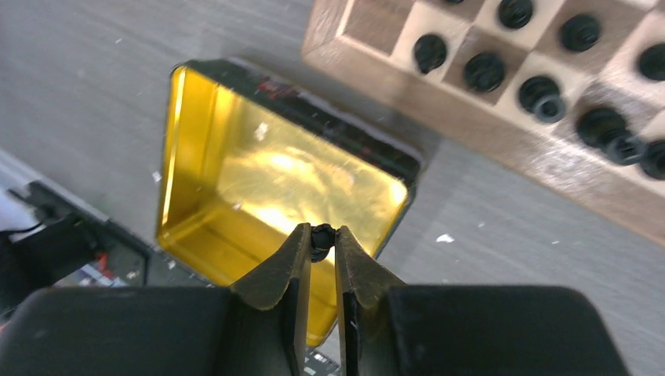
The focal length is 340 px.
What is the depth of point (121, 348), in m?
0.03
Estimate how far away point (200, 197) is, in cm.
32.3
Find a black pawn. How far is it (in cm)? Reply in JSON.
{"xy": [580, 31], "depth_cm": 14.3}
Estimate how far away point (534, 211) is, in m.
0.21
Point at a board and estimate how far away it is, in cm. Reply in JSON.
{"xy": [363, 34], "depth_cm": 18.6}
